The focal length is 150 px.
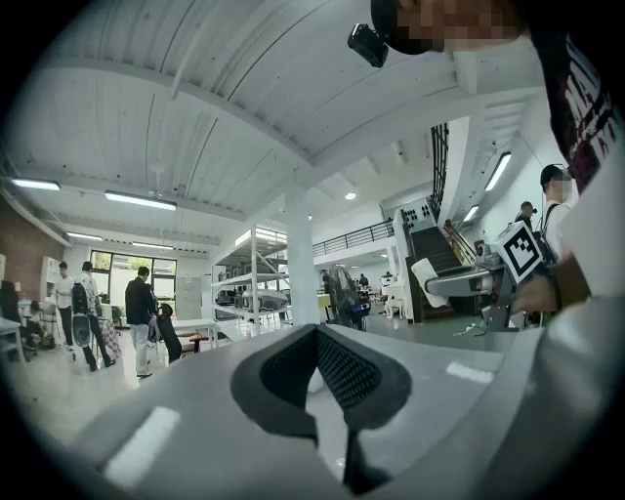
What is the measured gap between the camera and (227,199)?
2.394 meters

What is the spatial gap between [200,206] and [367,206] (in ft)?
23.365

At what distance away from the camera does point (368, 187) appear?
6.710 m

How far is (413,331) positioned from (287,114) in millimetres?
3418

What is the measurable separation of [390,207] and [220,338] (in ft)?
29.091

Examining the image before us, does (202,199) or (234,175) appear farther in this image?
(202,199)

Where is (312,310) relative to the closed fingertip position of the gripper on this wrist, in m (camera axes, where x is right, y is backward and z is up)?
(-0.029, -1.498, -0.635)

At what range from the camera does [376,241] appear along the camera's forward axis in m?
6.582

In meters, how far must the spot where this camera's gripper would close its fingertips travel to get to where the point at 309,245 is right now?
1.732

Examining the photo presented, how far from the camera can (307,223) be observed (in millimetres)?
1907

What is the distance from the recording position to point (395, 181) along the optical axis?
6.171m

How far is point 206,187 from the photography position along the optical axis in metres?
1.972

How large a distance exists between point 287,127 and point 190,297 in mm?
5817

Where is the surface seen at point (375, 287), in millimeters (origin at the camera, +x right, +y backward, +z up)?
(3132, -7020, -1916)

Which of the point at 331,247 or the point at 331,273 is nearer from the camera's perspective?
the point at 331,273

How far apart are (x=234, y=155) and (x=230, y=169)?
26.6cm

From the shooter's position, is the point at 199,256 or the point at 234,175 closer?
the point at 234,175

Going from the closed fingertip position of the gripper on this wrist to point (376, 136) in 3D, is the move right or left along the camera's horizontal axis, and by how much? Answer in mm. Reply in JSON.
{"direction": "right", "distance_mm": 625}

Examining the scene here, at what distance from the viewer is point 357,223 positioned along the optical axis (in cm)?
735.4

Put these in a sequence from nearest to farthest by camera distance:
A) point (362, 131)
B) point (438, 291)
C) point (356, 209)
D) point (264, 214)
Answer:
point (438, 291)
point (362, 131)
point (264, 214)
point (356, 209)

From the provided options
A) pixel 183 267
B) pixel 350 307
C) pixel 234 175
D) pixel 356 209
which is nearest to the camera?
pixel 350 307

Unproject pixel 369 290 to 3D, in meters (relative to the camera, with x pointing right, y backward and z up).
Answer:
(2.781, -6.923, -2.027)

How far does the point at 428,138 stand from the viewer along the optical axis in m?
4.023

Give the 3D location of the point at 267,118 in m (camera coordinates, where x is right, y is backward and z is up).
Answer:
(-0.472, -1.155, 1.332)

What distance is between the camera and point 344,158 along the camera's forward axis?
4.944ft

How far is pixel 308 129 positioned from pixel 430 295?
183.4 centimetres

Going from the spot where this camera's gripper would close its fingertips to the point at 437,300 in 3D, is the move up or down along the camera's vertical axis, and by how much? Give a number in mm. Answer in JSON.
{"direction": "down", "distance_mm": 28}
